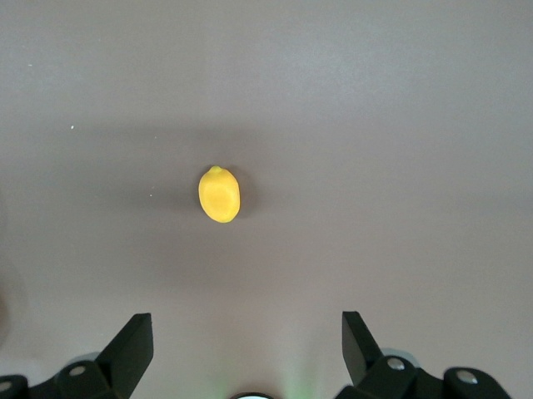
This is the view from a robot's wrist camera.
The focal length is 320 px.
Relative to my fingertips, how far to the side is the lemon? Roughly is fine. Say it as you would aloud. left: six centimetres
How far is the lemon beyond where the jaws currently end, along the gripper axis? Roughly is fine. Say it as you would aloud. thirty-three centimetres
Determine, in the wrist camera frame, whether the TCP must shift up or down to point straight at the lemon. up
